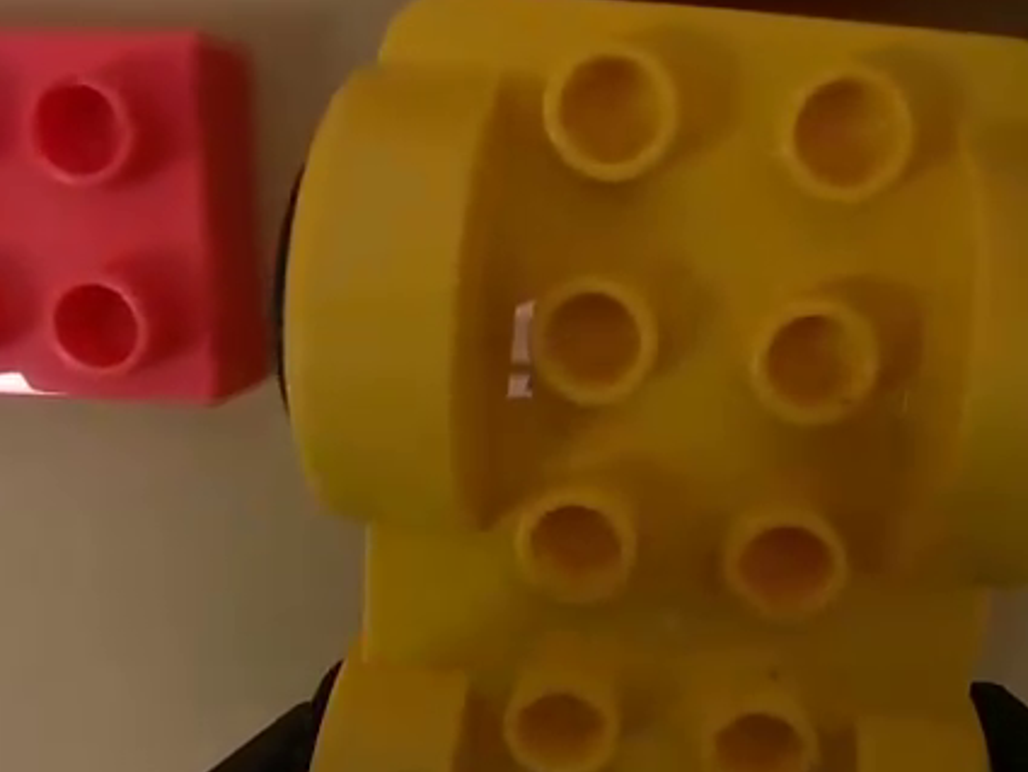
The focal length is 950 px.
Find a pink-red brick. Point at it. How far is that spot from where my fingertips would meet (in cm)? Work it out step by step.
Where the fingertips would meet: at (644, 746), depth ≈ 9.5 cm
Pink-red brick: at (52, 214), depth ≈ 8.1 cm
Forward = object depth - fingertip depth = 8.1 - 9.5 = -1.4 cm
Right of the fingertips ≈ -5.2 cm
Down from the fingertips ≈ -5.1 cm
Distance = √(forward² + right² + down²) = √((-1.4)² + (-5.2)² + (-5.1)²) = 7.4 cm
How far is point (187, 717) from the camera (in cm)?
10.5
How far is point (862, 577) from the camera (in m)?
0.073
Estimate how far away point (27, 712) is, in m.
0.106
